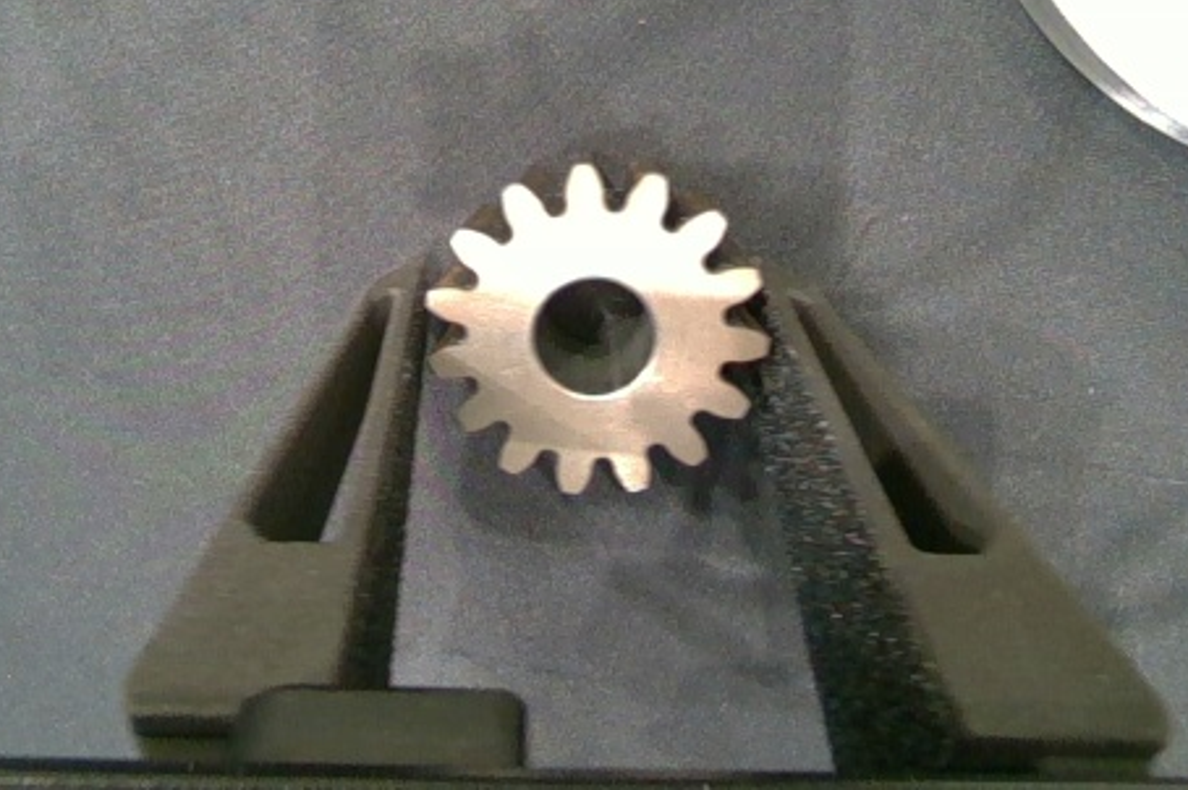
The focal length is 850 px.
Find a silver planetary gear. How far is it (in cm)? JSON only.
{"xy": [595, 349], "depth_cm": 12.3}
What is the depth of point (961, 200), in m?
0.120
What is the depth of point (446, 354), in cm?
11.2
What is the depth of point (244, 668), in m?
0.065
